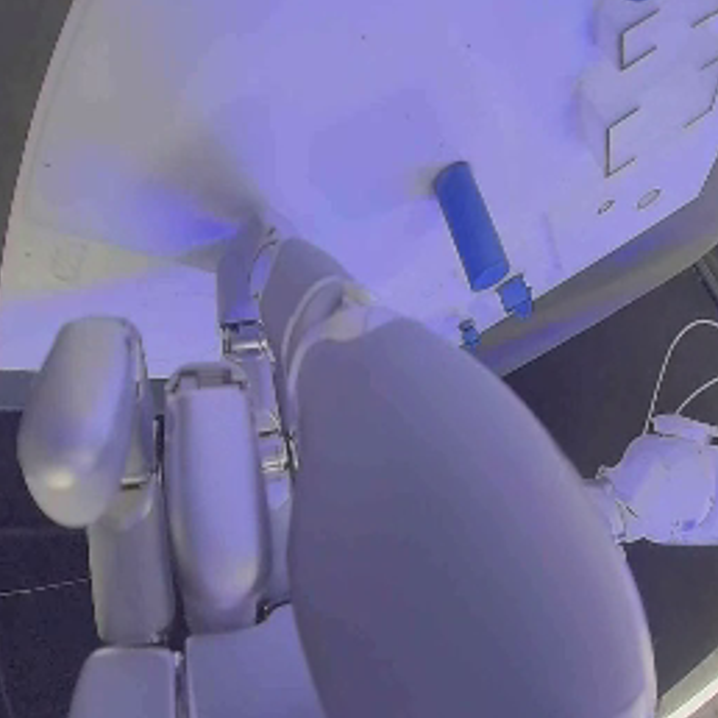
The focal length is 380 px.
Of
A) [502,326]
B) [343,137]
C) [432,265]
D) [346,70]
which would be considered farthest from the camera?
[502,326]

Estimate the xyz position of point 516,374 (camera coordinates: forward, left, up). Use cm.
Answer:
(74.5, -32.9, -2.5)

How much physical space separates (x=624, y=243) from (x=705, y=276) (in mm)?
507

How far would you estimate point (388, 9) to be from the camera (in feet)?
0.279

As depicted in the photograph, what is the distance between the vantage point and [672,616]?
651mm

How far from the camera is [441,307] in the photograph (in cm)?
28.4

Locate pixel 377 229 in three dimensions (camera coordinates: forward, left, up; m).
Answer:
(0.172, -0.008, 0.049)

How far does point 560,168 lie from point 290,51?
0.149 meters

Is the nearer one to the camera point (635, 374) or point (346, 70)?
point (346, 70)

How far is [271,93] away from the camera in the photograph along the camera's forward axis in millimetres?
98

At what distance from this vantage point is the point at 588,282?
15.45 inches

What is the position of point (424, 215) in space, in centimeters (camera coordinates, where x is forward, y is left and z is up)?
(17.5, -3.1, 5.6)

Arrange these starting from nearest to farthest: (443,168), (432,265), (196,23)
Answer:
(196,23) → (443,168) → (432,265)

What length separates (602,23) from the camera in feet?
0.309

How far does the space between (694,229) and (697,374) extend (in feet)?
1.113

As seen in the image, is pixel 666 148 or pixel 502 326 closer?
pixel 666 148

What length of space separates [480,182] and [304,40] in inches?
4.14

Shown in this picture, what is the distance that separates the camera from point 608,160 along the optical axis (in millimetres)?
139

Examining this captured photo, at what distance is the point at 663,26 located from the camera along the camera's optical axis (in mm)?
86

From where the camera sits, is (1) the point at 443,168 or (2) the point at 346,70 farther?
(1) the point at 443,168

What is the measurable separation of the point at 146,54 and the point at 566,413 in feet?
2.582

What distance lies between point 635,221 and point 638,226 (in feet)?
0.076

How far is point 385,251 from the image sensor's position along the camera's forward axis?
19.1cm
